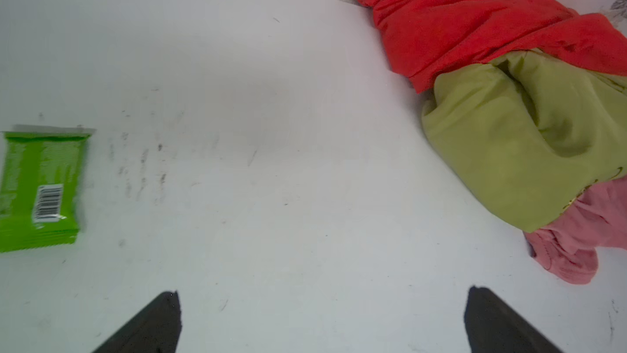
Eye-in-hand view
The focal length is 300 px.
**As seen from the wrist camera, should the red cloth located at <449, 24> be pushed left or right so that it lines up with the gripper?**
Left.

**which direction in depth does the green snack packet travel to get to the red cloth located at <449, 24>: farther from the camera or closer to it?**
Farther.

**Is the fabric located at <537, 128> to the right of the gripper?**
Yes.

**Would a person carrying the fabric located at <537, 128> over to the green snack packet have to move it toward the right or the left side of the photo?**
Left.

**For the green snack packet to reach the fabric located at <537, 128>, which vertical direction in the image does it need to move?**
Up.

